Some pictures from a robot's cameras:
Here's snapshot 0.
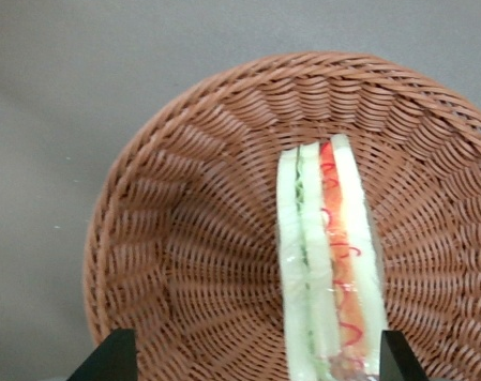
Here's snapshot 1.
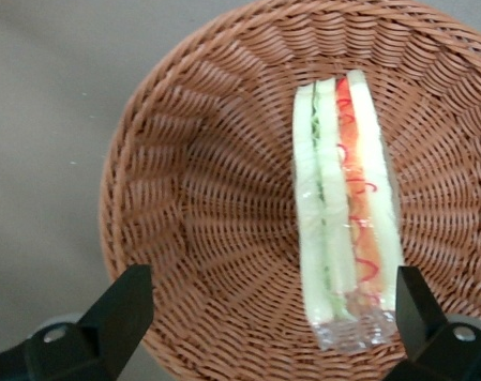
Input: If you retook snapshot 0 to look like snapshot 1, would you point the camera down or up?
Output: Down
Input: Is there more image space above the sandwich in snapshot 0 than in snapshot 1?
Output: Yes
